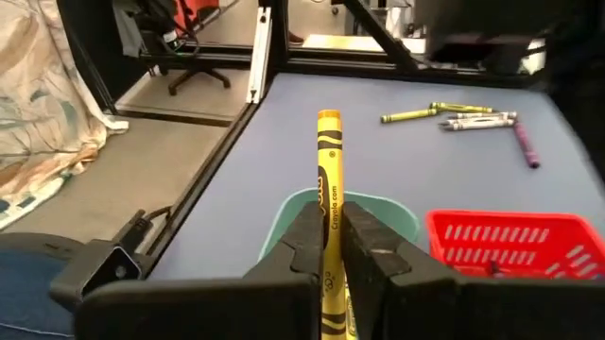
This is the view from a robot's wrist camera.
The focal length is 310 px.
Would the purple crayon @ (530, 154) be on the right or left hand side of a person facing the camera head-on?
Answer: Left.
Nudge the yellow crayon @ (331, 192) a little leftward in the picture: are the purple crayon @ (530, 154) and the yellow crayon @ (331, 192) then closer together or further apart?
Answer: Further apart.
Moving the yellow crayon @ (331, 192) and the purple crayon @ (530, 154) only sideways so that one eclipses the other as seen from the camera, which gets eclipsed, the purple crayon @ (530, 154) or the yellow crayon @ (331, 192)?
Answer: The purple crayon.
